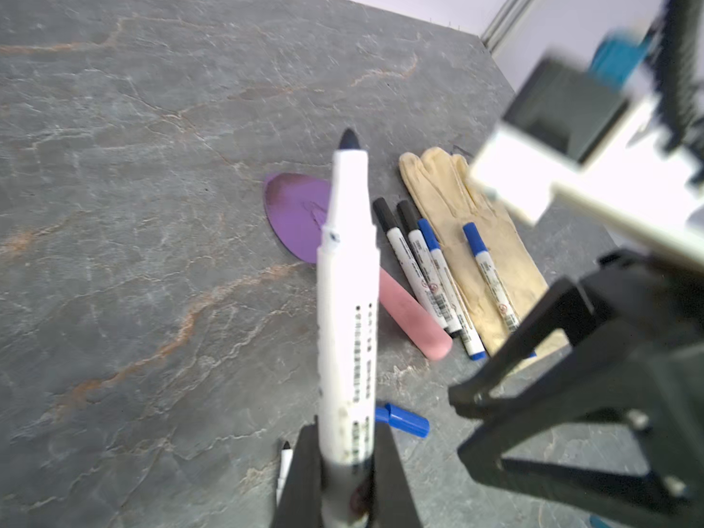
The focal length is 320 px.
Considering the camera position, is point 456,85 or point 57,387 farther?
point 456,85

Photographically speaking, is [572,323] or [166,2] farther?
[166,2]

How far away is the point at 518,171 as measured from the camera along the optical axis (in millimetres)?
113

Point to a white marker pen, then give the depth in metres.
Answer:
[347,298], 0.064 metres

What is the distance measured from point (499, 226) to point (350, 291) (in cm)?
37.2

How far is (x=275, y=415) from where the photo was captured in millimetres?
213

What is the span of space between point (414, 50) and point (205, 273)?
0.47 m

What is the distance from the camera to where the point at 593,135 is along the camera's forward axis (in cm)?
10.6

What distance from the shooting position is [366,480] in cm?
7.5

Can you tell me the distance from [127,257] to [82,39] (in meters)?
0.21

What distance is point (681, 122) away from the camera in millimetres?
109

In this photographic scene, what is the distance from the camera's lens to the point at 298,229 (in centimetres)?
26.5

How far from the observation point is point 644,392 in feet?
0.31

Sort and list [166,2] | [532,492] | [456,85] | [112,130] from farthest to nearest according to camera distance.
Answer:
[456,85], [166,2], [112,130], [532,492]

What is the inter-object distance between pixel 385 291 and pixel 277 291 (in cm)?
8.6

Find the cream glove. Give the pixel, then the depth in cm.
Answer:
[458, 198], 37.7 cm

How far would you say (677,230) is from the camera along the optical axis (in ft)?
0.34

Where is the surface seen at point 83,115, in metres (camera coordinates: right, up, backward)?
(-0.214, 0.111, -0.246)

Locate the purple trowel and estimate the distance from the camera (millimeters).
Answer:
[294, 213], 269 millimeters

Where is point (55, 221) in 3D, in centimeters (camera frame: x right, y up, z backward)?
(-19.9, 2.6, -20.7)
